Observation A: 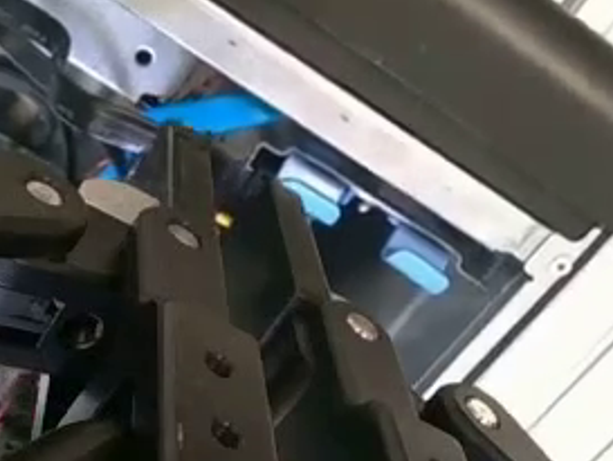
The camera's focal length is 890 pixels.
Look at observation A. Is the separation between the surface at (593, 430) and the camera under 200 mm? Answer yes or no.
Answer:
No.
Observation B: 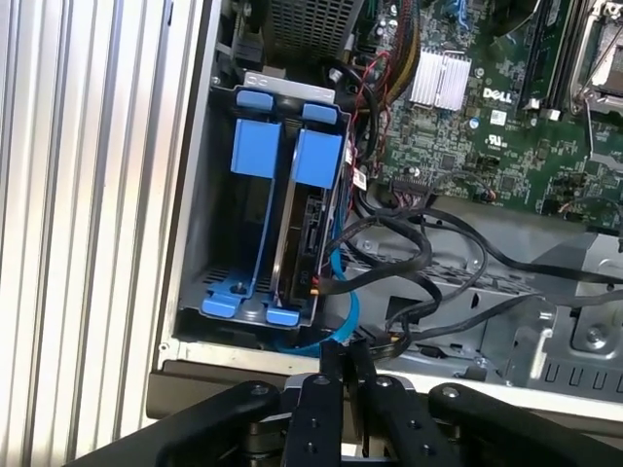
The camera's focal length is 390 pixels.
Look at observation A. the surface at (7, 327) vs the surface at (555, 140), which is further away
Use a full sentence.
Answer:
Ranking the surface at (7, 327) and the surface at (555, 140) by depth, the farther comes out as the surface at (555, 140).
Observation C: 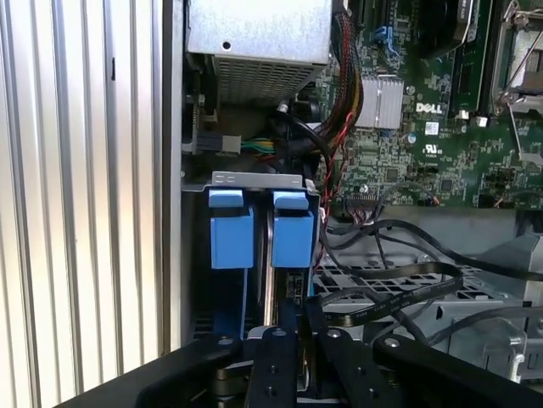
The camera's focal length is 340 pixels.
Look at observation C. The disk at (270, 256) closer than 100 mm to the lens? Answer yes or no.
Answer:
No.
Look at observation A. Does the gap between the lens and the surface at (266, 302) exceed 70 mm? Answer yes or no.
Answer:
Yes.
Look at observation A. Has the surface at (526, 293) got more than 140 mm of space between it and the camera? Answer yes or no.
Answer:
Yes.
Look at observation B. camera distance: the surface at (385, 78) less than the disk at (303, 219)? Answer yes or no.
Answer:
No.
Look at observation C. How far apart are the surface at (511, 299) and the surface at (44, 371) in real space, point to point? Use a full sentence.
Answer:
In the real scene, the surface at (511, 299) and the surface at (44, 371) are separated by 410 mm, point to point.
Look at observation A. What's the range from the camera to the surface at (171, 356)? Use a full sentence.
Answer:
The camera is separated from the surface at (171, 356) by 90 mm.
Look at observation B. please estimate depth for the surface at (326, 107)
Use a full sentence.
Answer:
By my estimate, the surface at (326, 107) is 186 mm from the camera.
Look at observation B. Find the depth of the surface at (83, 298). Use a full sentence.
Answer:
The surface at (83, 298) is at a depth of 333 mm.
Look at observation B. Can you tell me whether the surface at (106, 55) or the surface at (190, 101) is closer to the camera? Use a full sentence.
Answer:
Depth-wise, of the surface at (106, 55) and the surface at (190, 101), the nearer is the surface at (190, 101).
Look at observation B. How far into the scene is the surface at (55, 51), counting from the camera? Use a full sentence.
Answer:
By my estimate, the surface at (55, 51) is 309 mm from the camera.
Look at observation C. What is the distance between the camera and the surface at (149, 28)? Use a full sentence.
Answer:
The surface at (149, 28) is at a depth of 284 mm.
